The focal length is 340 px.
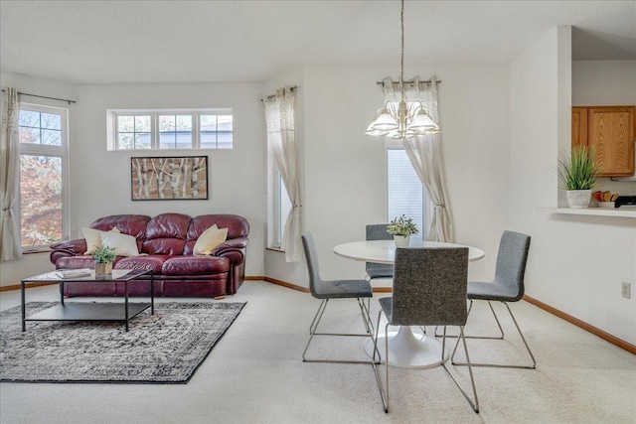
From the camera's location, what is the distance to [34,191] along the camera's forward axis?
4.56 meters

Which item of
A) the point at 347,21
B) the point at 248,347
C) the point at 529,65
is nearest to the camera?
the point at 248,347

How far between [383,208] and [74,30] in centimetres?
362

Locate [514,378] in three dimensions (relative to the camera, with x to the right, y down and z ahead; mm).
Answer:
(1195, 1016, 2086)

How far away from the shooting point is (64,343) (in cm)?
261

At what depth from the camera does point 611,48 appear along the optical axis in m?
3.67

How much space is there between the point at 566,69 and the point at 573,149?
78 cm

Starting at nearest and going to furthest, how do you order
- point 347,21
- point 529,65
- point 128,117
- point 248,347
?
point 248,347, point 347,21, point 529,65, point 128,117

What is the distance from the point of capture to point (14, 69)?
13.9 ft

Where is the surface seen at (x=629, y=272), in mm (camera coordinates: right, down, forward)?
(2291, 446, 2520)

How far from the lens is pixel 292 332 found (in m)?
2.87

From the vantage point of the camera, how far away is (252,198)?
4820 millimetres

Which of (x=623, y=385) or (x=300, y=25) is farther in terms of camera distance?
(x=300, y=25)

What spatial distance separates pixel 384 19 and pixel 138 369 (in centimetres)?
336

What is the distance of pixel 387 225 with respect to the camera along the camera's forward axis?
10.7ft

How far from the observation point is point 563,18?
122 inches

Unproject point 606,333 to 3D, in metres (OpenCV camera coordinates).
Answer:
(2.25, 0.95, 2.67)

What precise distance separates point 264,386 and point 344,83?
3342 millimetres

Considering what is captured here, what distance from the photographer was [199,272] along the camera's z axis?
12.4 feet

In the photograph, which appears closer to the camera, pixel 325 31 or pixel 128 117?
pixel 325 31

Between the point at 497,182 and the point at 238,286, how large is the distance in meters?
3.35

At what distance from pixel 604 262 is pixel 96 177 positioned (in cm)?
590
